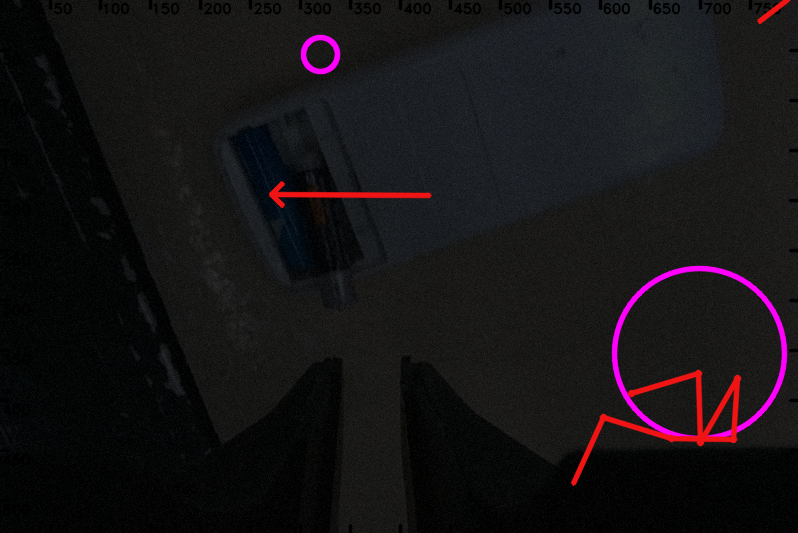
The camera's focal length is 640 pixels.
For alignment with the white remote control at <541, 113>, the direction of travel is right.
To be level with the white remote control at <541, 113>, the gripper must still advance 5.5 cm.
